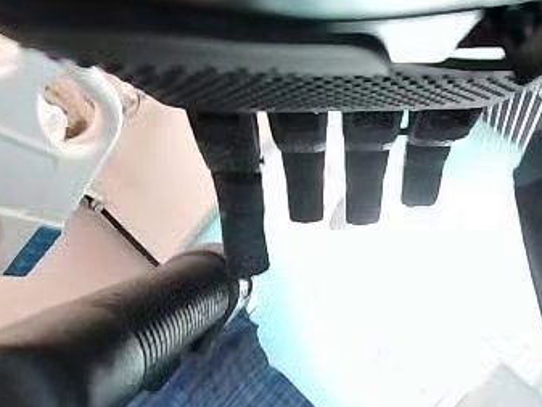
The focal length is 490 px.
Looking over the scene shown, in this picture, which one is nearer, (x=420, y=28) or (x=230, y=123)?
(x=420, y=28)

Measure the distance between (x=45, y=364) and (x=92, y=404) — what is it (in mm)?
14

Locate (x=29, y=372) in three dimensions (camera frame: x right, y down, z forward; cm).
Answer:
(-5.1, 3.6, 11.1)

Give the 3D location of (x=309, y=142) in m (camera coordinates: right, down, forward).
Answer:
(0.011, -0.017, 0.141)

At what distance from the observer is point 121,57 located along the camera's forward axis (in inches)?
2.62

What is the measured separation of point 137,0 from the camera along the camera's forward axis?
0.186ft

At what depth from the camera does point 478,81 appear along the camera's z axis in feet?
0.241

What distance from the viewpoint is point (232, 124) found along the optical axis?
0.419 ft

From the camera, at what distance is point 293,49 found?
63 mm

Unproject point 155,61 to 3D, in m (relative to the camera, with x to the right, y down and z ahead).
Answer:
(-0.014, -0.017, 0.069)

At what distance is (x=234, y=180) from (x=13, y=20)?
9.4cm

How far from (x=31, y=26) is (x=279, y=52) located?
1.04 inches

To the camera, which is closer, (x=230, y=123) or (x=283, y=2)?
(x=283, y=2)

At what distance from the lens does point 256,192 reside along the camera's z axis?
0.158 m

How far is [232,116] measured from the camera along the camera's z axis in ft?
0.404

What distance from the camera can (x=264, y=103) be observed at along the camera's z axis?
0.090m

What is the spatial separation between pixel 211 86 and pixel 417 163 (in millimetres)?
90

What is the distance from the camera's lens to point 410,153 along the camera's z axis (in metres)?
0.149

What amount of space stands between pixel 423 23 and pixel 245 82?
0.097 ft
